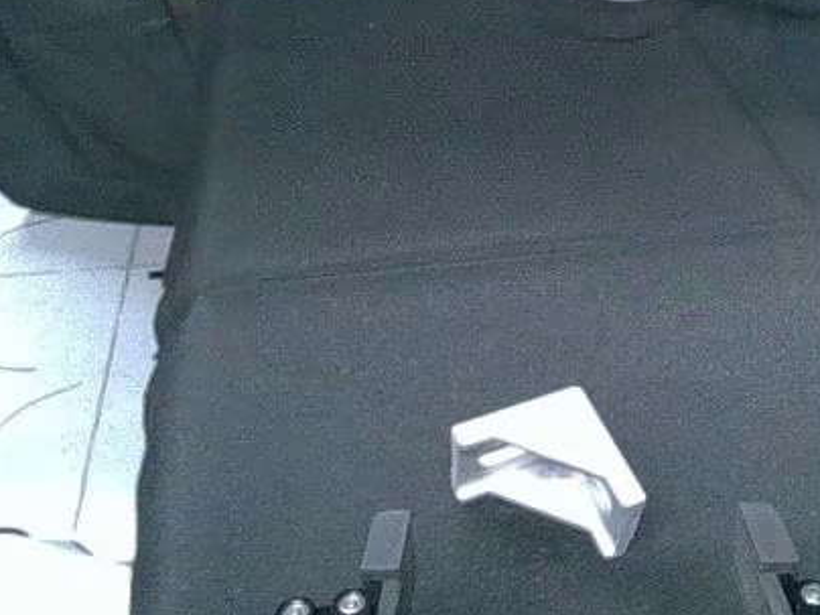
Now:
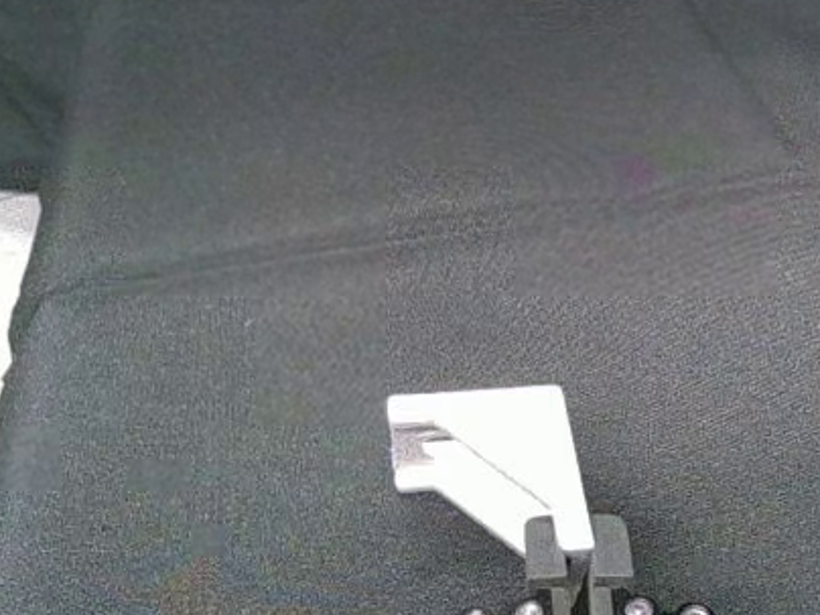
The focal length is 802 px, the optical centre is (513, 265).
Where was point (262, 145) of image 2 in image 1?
[369, 176]
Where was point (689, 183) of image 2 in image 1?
[722, 225]
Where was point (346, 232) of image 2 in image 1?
[441, 251]
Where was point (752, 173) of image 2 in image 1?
[774, 219]
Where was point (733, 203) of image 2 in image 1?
[759, 243]
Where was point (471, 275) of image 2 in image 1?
[545, 290]
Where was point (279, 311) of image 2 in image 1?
[389, 311]
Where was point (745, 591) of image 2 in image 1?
hidden
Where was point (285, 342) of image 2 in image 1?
[395, 335]
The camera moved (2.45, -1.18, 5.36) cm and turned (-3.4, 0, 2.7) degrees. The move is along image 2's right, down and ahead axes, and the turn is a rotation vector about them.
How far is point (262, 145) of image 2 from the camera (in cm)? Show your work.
In image 1: (369, 176)
Lens distortion: small
Corrected for the turn = (369, 176) rotated by (3.4, 0, -2.7) degrees = (363, 134)
Parallax in x = 363 - 262 = 101 px
Pixels from centre = 363 - 513 = -150 px
Depth = (focal length * move right - pixels from centre * move ahead) / parallax = (802 * 2.45 - (-150) * 5.36) / 101 = (1964.9 - (-804)) / 101 = 2768.9 / 101 = 27.4 cm
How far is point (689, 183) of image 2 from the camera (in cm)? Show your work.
In image 1: (722, 225)
Lens distortion: small
Corrected for the turn = (722, 225) rotated by (3.4, 0, -2.7) degrees = (720, 167)
Parallax in x = 720 - 689 = 31 px
Pixels from centre = 720 - 513 = 207 px
Depth = (focal length * move right - pixels from centre * move ahead) / parallax = (802 * 2.45 - 207 * 5.36) / 31 = (1964.9 - 1109.52) / 31 = 855.38 / 31 = 27.6 cm
